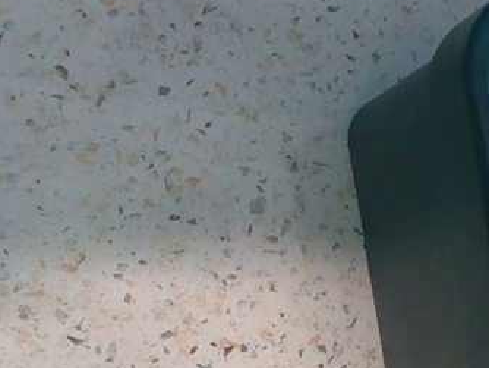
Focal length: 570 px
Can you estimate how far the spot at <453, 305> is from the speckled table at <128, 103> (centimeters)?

My estimate is 9.7 cm.

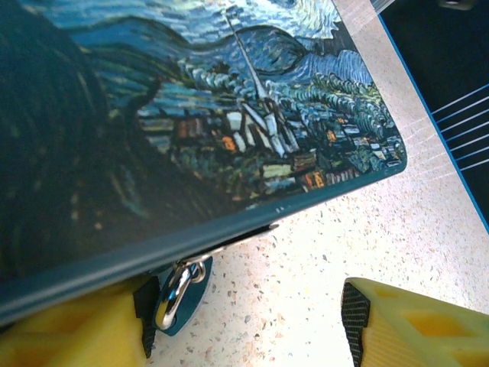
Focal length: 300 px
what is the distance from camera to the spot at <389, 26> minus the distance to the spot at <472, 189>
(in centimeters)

The gap is 9.5 cm.

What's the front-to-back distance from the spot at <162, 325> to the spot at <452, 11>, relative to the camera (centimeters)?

Depth difference is 41.5 cm.

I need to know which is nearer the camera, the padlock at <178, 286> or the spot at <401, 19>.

The padlock at <178, 286> sits closer.

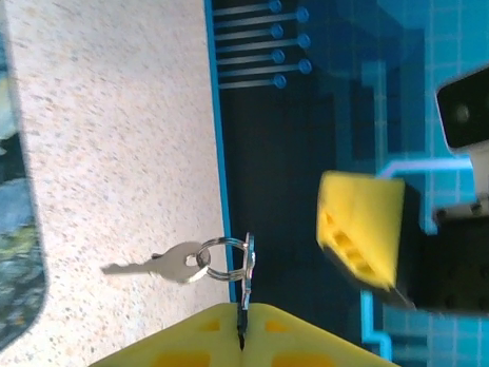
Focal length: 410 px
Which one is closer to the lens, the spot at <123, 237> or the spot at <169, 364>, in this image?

Going with the spot at <169, 364>.

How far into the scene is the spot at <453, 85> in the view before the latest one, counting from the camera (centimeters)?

The camera is 50.3 cm from the spot at <453, 85> in the view before the latest one.

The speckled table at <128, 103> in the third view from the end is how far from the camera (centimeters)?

It's 15.4 cm away.

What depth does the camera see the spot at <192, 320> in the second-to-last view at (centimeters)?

About 11.2 cm.

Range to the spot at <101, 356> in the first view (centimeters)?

The spot at <101, 356> in the first view sits about 14.8 cm away.

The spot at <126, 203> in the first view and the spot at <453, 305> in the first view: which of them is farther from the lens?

The more distant is the spot at <126, 203> in the first view.

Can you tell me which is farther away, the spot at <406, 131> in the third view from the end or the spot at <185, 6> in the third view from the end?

It's the spot at <185, 6> in the third view from the end.

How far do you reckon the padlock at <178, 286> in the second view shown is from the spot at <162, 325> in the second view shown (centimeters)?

approx 1.3 cm

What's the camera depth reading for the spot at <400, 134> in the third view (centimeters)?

Its depth is about 59.8 cm.

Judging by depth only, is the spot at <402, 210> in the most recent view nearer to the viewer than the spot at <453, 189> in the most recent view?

Yes.

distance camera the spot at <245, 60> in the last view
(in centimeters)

It's 62.5 cm away.

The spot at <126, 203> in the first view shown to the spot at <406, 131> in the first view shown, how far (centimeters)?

It comes to 7.5 cm.

